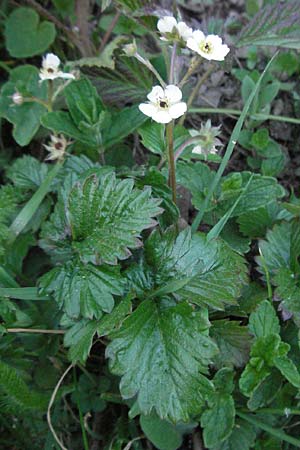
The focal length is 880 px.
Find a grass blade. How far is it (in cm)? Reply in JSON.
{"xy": [230, 147], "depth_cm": 32.3}
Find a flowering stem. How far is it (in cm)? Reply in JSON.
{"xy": [171, 159], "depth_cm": 31.6}
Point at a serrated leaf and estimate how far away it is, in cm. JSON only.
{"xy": [163, 359], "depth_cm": 29.6}
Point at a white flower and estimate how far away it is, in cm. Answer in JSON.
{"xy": [164, 104], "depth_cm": 30.8}
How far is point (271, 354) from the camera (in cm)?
30.8
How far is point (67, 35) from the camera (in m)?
0.419
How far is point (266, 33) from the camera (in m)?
0.353
